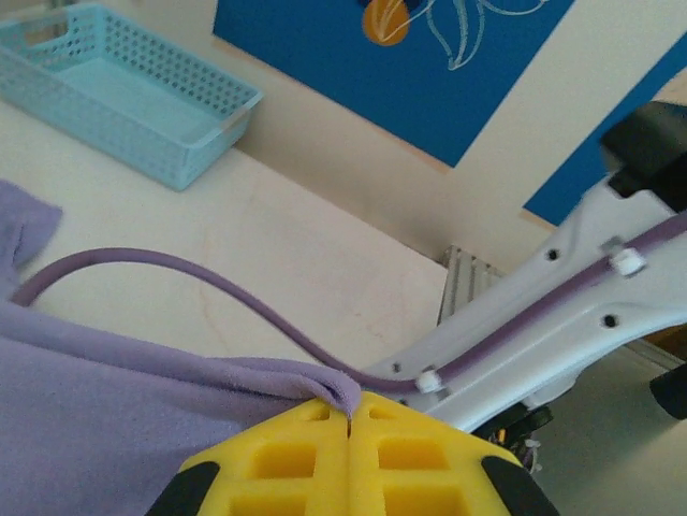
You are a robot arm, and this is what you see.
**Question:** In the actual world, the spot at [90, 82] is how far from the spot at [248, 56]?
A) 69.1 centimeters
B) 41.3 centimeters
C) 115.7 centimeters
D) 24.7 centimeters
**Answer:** D)

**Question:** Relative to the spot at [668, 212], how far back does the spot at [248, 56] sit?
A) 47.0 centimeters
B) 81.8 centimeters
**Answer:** A)

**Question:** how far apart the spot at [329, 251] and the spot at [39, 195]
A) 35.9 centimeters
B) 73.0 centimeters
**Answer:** A)

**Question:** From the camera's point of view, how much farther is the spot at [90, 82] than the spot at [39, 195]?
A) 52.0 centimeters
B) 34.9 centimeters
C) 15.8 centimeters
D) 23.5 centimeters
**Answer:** C)

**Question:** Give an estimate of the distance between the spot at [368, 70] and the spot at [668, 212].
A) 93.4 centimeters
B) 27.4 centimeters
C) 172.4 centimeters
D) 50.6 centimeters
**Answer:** D)

